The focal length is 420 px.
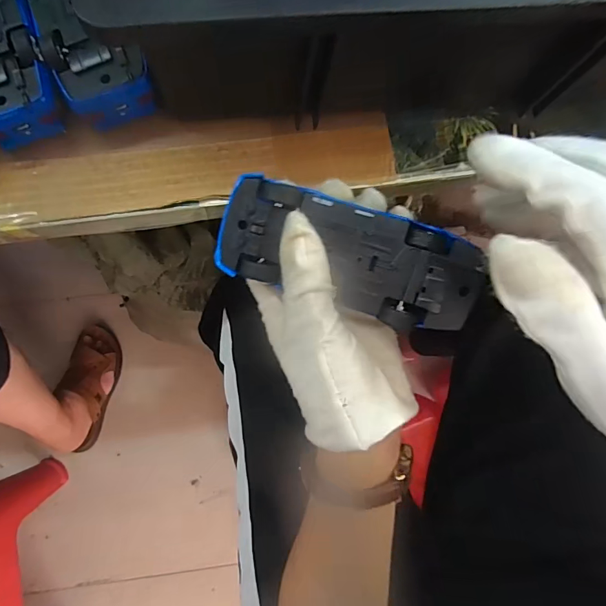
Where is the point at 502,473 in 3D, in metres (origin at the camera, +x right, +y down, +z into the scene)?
(0.189, 0.165, 0.433)

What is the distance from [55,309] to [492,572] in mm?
897

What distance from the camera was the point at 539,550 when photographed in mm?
399

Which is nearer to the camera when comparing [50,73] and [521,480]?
[50,73]

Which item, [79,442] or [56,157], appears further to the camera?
[79,442]

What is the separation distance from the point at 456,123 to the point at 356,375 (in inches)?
6.60

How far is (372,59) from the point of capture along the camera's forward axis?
0.803ft

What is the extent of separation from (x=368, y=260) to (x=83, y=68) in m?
0.177

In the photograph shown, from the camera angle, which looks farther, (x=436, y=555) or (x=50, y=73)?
(x=436, y=555)

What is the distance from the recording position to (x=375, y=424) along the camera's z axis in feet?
0.675

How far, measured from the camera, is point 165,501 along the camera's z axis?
870mm

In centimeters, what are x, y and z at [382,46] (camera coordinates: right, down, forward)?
(4.3, -14.5, 24.2)

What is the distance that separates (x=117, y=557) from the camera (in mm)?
820

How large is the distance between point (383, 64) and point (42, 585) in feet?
3.310

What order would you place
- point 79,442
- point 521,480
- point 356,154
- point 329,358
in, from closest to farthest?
point 329,358 → point 356,154 → point 521,480 → point 79,442

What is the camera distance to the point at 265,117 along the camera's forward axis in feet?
0.806

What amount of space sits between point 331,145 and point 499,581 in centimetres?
40.5

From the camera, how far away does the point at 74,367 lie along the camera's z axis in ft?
2.654

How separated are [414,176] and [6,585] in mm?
820

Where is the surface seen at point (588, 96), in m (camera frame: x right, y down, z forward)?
(0.176, -0.130, 0.284)

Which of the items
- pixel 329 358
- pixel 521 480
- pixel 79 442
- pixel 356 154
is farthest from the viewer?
pixel 79 442

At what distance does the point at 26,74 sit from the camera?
0.200 meters

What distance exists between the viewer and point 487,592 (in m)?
0.401
